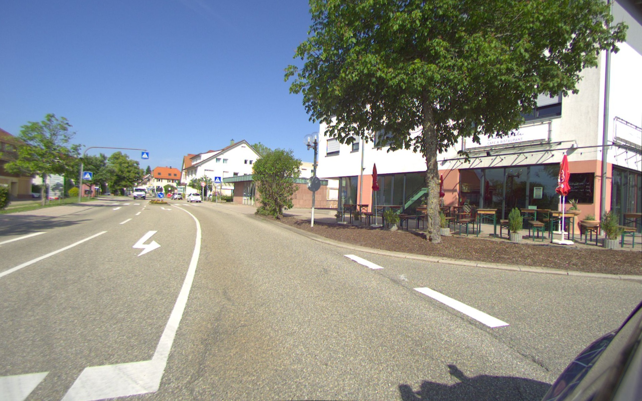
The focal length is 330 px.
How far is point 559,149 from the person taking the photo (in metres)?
12.1

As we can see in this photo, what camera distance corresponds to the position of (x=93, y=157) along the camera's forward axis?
4473 centimetres

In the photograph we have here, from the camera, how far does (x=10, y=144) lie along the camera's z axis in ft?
78.5

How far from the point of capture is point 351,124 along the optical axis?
9.06m

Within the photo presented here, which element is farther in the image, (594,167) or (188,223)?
(188,223)

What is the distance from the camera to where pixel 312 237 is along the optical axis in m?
10.9

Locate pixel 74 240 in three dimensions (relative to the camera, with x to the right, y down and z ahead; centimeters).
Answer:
(-665, 115, 913)

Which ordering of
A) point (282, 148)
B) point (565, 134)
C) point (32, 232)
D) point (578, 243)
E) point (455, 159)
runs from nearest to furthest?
point (578, 243) → point (32, 232) → point (565, 134) → point (455, 159) → point (282, 148)

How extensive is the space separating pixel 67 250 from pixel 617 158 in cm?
1714

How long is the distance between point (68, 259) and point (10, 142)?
23.5m

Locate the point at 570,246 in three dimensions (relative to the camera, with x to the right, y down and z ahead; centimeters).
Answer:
(606, 114, 790)

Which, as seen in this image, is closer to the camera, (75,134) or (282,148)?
(282,148)

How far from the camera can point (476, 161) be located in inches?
589

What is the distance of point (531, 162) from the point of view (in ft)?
42.9

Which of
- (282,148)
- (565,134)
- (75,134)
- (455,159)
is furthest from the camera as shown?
(75,134)

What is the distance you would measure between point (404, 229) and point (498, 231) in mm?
2980

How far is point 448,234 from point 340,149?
15.3 metres

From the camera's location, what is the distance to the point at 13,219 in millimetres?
14478

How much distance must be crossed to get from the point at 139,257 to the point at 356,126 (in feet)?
24.0

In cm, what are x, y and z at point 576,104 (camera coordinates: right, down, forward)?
(919, -312, 1172)

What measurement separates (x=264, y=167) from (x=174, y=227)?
6539 millimetres

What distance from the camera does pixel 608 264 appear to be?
663 cm
